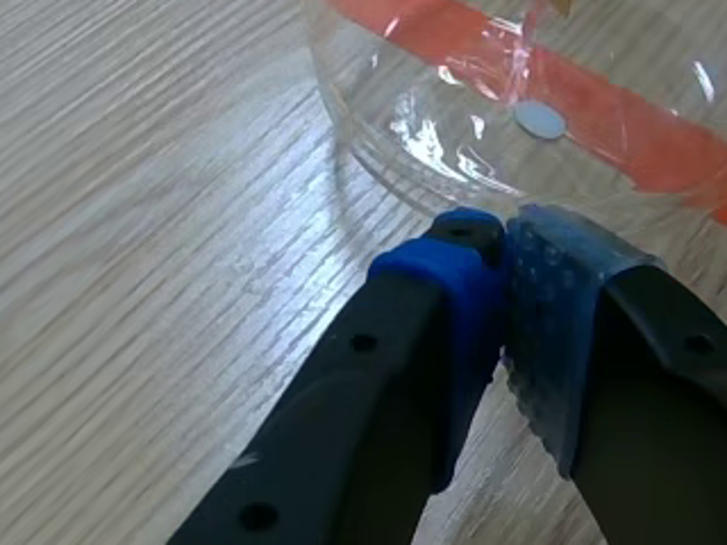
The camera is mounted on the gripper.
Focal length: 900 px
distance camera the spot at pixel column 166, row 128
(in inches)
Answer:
7.5
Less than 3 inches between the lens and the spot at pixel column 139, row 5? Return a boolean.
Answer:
false
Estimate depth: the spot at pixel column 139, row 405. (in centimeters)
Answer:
15.7
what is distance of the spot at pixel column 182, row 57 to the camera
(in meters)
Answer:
0.201
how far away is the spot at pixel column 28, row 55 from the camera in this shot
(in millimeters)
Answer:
204
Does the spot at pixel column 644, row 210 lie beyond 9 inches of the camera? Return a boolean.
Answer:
false
